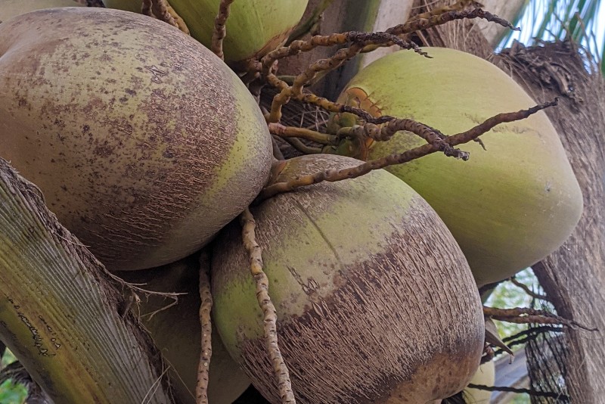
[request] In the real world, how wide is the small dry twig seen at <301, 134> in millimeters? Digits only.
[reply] 9
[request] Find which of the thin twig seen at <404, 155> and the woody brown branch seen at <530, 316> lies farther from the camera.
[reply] woody brown branch
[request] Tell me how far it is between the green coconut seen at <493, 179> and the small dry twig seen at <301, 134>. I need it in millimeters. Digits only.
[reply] 167
